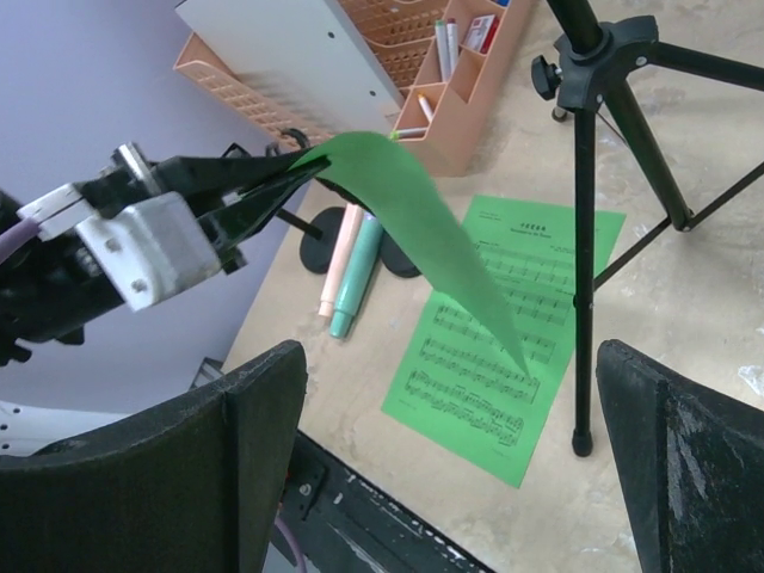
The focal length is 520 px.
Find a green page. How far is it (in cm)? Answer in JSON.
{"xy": [463, 396], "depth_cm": 56.9}
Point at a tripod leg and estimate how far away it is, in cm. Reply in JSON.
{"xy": [583, 116], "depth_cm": 31.7}
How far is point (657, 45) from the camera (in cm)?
29.5
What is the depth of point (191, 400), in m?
0.098
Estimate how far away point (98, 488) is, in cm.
6.3
